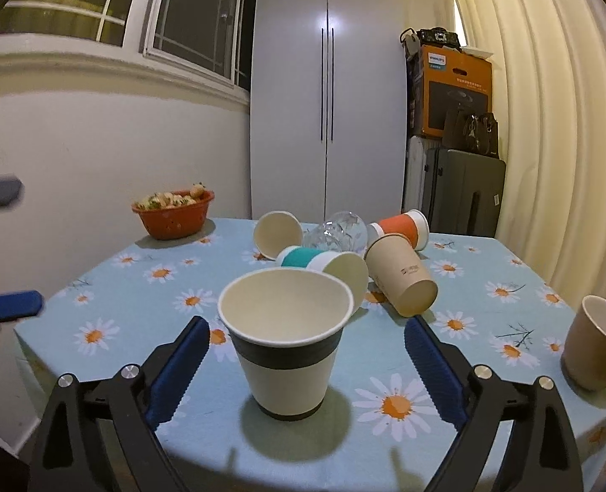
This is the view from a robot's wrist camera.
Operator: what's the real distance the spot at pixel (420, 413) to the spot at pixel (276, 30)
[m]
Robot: About 1.946 meters, straight-line.
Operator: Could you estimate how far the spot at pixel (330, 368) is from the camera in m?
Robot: Estimated at 0.142 meters.
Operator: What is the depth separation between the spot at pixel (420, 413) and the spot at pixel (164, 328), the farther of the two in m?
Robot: Estimated 0.088 meters.
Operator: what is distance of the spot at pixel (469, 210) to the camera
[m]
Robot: Close to 1.027 meters.
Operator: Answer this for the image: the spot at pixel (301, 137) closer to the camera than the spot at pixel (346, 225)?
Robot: No
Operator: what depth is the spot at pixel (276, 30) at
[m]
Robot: Roughly 1.270 meters from the viewpoint.
